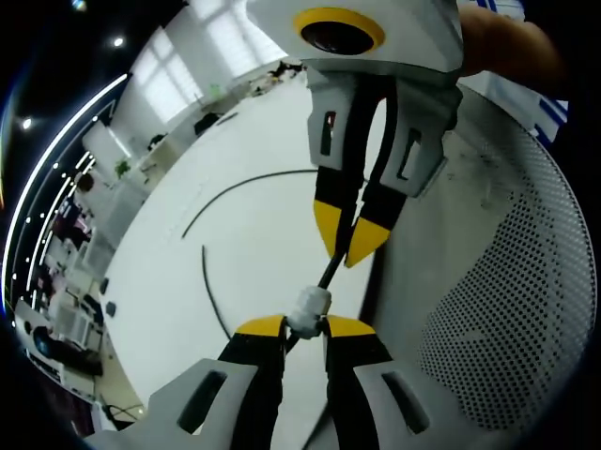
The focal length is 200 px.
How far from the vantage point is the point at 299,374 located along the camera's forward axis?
8.35 inches

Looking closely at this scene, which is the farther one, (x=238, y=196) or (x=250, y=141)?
(x=250, y=141)

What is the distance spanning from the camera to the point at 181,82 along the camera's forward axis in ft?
6.605

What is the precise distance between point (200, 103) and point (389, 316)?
3.364m

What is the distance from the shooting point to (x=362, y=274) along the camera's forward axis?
26.9 cm

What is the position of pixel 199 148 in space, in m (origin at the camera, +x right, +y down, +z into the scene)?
(-0.570, -0.430, 0.925)

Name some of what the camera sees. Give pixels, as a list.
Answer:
- black cable (331, 272)
- white cable gland (309, 307)

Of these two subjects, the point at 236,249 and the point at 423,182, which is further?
the point at 236,249

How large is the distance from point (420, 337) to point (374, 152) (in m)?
0.379

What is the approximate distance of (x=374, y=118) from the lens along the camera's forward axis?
0.500 metres

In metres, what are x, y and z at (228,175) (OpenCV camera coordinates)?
(-0.235, -0.160, 0.579)

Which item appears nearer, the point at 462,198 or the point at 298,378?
the point at 298,378

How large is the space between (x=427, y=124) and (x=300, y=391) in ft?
0.982

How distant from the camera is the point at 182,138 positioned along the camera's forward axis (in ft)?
4.850

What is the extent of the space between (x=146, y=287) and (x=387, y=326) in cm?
60.9

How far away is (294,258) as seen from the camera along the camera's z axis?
324mm

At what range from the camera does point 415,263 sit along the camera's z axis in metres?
0.249

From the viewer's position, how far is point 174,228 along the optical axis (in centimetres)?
53.3
